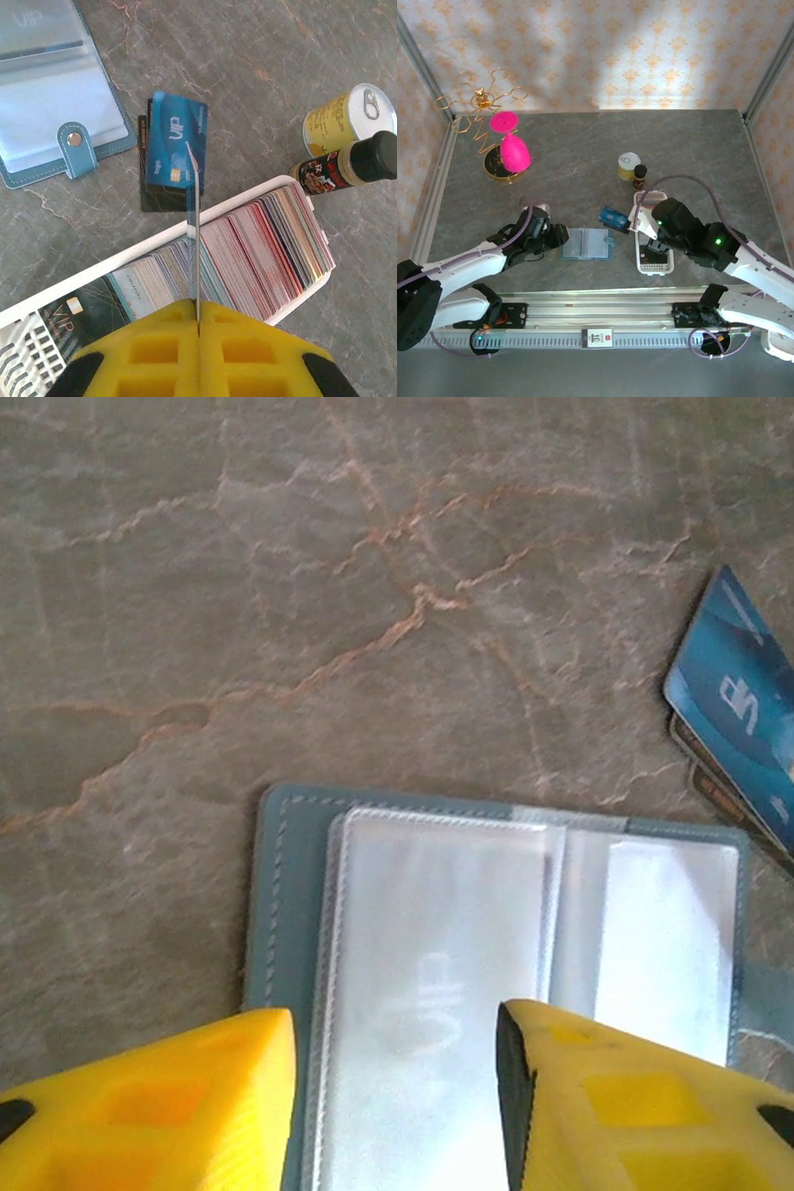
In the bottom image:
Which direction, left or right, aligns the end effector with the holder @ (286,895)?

left

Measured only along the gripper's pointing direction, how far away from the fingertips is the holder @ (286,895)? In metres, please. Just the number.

0.030

